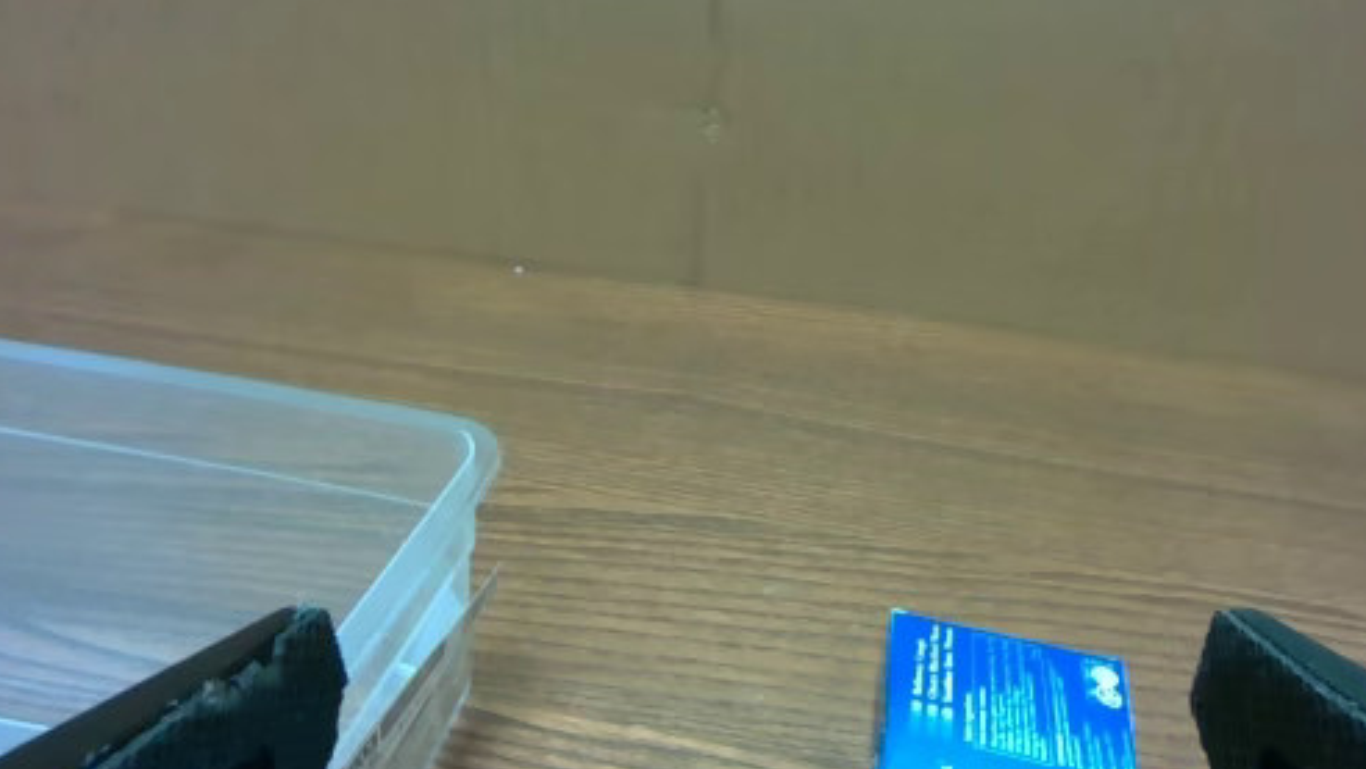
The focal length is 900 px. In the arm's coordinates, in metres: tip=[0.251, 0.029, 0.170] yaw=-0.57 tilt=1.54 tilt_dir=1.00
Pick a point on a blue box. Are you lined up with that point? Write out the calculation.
Blue box: pixel (1012, 728)
Going straight down, the gripper lands: below the picture
Offset right in the picture ~ 0.095 m
Offset up in the picture ~ 0.126 m
Picture right, in the arm's axes = (cos(yaw), sin(yaw)) = (cos(-0.57), sin(-0.57)) = (0.842, -0.540)
Picture up, in the arm's axes = (-sin(yaw), cos(yaw)) = (0.540, 0.842)
Move = offset right * picture right + offset up * picture up = 0.095 * (0.842, -0.540) + 0.126 * (0.540, 0.842) = (0.148, 0.055) m
Target = tip + move = (0.251, 0.029) + (0.148, 0.055) = (0.399, 0.084) m
Distance to move = sqrt(0.148**2 + 0.055**2) = 0.158 m
Lined up (within 0.02 m)? 0.158 >= 0.02, so no
